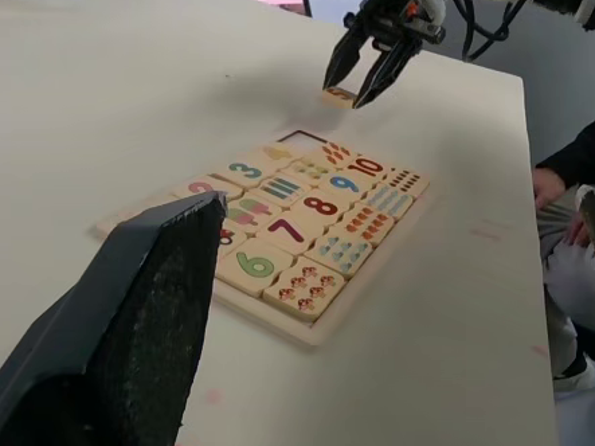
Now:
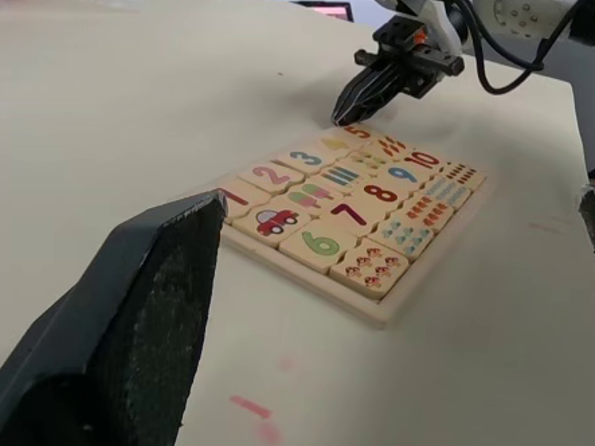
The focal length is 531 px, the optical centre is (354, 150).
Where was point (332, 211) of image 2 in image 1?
[269, 228]
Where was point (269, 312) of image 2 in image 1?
hidden
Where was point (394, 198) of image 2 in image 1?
[334, 210]
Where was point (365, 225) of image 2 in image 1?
[303, 241]
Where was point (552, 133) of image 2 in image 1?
[499, 132]
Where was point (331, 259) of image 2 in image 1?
[264, 282]
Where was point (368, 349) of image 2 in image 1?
[297, 377]
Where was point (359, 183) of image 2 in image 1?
[299, 195]
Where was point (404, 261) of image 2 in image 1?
[340, 279]
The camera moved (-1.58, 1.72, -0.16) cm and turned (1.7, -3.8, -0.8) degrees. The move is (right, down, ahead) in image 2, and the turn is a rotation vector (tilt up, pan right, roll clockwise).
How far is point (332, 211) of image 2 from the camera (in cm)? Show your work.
In image 1: (269, 228)
Lens distortion: small
Corrected for the turn = (269, 228) rotated by (-1.7, 3.8, 0.8) degrees = (303, 242)
Shift in y = 242 − 211 = 31 px
Pixels from centre = 242 − 150 = 92 px
Depth = (focal length × move down − pixels from centre × move ahead) / shift = (531 × 1.72 − 92 × (-0.16)) / 31 = (913.32 − (-14.72)) / 31 = 928.04 / 31 = 29.9 cm
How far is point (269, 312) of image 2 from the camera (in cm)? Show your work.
In image 1: hidden, so can't triangulate
Depth by eye ≈ 21.5 cm
